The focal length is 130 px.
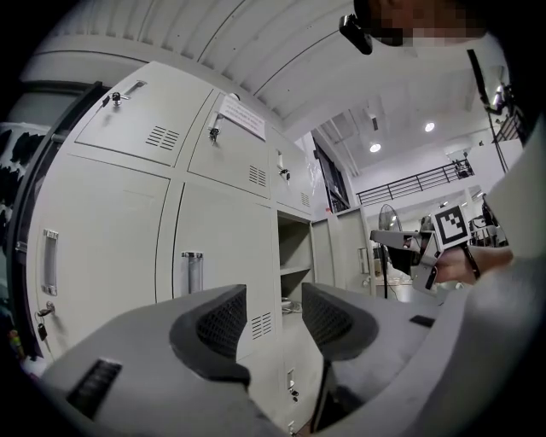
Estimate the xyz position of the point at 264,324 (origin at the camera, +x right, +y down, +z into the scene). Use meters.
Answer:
(-0.024, 0.292, 0.291)

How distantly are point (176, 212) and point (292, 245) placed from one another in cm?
56.2

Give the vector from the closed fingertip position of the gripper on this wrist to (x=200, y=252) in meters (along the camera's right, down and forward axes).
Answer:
(-0.158, 0.017, 0.129)

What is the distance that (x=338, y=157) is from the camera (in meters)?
4.765

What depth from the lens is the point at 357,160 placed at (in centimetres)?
512.6

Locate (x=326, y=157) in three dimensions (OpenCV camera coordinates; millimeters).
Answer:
(2120, -2443, 4692)

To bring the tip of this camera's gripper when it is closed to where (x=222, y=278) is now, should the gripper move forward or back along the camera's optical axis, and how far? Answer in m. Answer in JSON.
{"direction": "forward", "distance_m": 0.146}

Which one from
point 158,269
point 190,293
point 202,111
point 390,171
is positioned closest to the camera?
point 158,269

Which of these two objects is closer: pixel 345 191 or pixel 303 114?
pixel 303 114

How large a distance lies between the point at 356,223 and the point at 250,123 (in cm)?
57.6

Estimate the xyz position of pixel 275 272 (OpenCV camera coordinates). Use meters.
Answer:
(0.004, 0.164, 0.366)

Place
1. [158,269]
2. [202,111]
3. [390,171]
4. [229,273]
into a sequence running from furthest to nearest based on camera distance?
[390,171] > [202,111] > [229,273] > [158,269]

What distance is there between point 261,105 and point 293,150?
114.8 cm

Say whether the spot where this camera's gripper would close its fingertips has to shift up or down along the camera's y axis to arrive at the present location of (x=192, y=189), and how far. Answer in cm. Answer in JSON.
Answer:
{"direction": "up", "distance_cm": 11.6}

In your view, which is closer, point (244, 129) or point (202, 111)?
point (202, 111)

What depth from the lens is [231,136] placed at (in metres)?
0.372

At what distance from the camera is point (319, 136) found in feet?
12.638

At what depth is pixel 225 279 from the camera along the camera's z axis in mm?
260

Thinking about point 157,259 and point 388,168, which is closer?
point 157,259

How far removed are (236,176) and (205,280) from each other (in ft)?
0.916

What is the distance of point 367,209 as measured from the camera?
488.4cm

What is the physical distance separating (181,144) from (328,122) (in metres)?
4.905

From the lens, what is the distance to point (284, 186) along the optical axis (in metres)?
0.513

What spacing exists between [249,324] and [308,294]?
27.0cm

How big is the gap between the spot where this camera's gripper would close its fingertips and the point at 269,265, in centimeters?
26.3

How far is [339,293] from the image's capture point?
0.280 ft

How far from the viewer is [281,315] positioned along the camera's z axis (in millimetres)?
338
